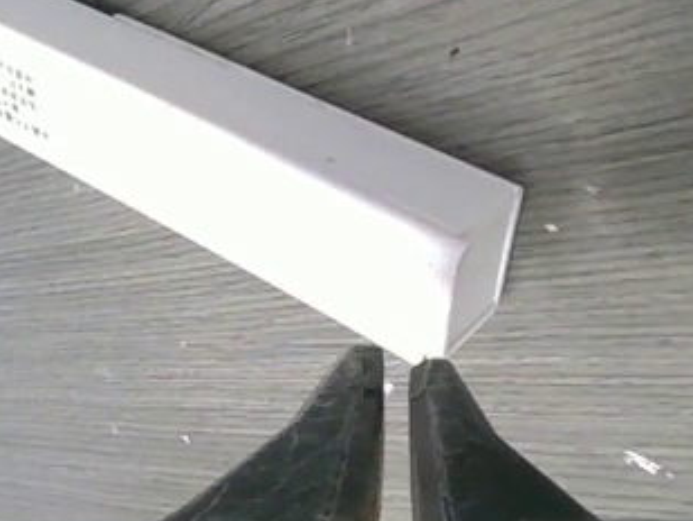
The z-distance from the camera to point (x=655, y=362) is 7 in.
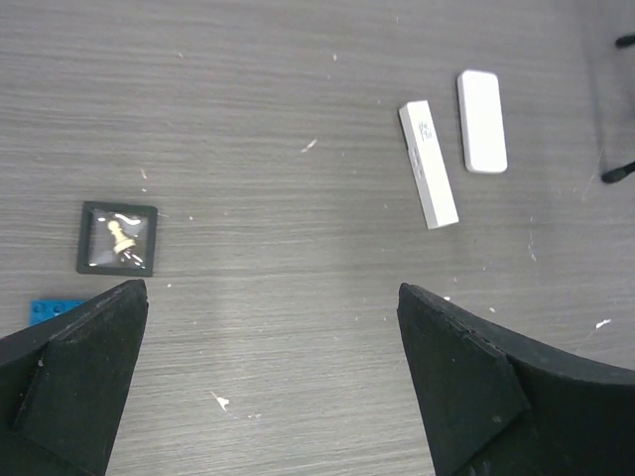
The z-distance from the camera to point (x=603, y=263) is 24 in.
